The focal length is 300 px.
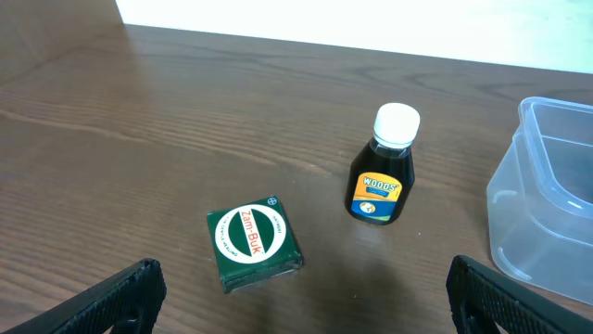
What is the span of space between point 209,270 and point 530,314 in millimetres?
225

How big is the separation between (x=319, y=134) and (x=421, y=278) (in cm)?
20.4

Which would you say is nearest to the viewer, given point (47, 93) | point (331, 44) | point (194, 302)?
point (194, 302)

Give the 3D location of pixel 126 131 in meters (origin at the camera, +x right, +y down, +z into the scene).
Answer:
(-0.217, -0.046, 0.378)

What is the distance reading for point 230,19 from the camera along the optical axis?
1.966ft

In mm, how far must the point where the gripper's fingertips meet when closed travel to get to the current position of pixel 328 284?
157

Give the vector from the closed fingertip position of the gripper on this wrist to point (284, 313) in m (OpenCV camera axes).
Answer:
(-0.009, 0.074, 0.127)

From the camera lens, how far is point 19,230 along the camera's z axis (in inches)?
10.60

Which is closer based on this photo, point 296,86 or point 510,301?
point 510,301

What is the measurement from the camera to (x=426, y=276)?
9.61 inches

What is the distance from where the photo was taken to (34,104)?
0.42 m

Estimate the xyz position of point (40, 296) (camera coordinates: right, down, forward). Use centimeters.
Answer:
(-19.7, 9.8, 22.8)

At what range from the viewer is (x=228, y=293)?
232 millimetres

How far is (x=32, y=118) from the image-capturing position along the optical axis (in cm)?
39.4

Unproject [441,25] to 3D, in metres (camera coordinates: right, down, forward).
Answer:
(0.248, -0.247, 0.518)

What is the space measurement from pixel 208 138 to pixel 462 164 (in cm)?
30.1

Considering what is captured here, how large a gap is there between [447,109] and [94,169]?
0.45 meters

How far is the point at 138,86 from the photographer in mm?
457

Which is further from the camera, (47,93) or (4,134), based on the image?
(47,93)

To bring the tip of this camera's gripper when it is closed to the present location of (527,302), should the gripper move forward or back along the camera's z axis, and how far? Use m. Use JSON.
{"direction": "back", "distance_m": 0.029}

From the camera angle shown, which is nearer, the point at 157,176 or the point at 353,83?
the point at 157,176

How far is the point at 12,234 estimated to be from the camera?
10.47 inches

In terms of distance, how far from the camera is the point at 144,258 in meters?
0.25

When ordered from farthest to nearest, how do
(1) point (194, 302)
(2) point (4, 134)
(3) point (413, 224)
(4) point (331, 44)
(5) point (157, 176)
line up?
(4) point (331, 44), (2) point (4, 134), (5) point (157, 176), (3) point (413, 224), (1) point (194, 302)

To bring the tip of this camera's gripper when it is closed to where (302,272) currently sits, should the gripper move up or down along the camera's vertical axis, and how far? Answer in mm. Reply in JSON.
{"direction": "down", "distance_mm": 52}

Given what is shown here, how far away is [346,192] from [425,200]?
0.09m

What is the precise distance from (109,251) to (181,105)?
0.23 metres
